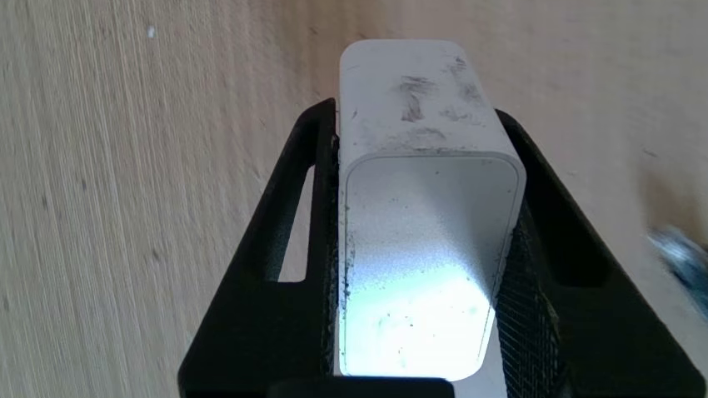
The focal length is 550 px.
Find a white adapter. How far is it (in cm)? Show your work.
Pixel: (422, 170)
Edges: (339, 210), (520, 211)
Apparent span = sqrt((520 - 339)**2 + (211 - 210)**2) = 181 px
True span ~ 3.1 cm
Distance = focal length * true span / apparent span = 550 * 3.1 / 181 = 9.4 cm
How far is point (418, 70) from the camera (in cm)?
11.2
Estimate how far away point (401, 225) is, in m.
0.09
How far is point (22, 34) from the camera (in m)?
0.16
